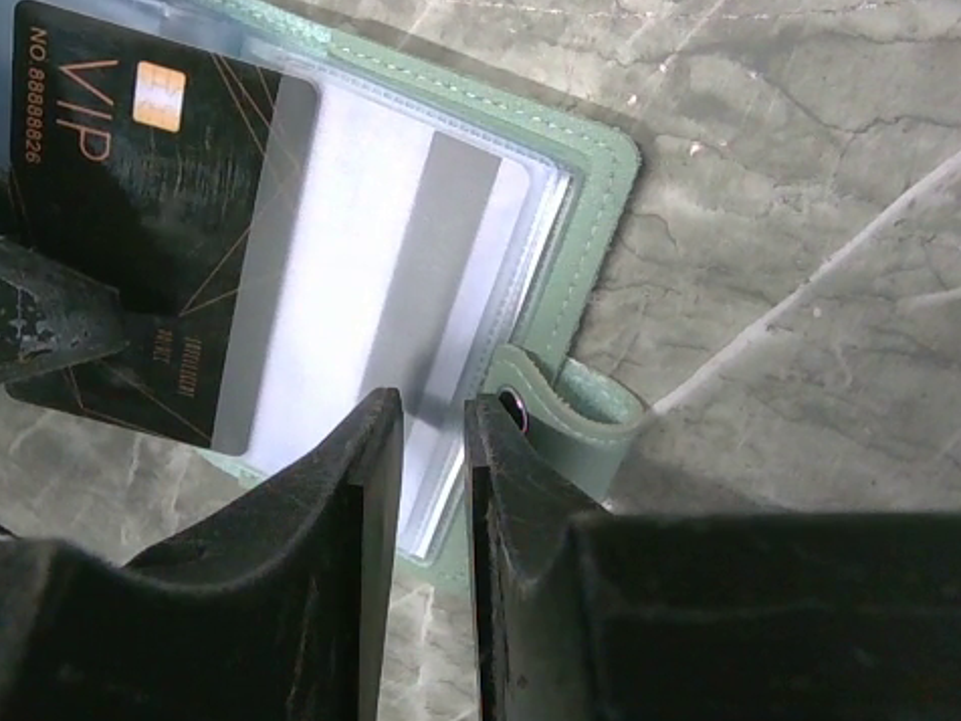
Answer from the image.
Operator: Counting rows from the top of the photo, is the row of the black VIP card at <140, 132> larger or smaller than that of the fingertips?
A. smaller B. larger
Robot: A
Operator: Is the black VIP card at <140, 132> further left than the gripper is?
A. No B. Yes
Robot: B
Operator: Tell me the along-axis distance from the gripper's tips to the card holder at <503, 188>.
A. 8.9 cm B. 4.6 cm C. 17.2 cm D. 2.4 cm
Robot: D
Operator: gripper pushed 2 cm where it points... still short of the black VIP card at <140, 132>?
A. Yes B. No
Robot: A
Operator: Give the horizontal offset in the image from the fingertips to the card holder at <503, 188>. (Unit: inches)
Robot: 0.4 in right
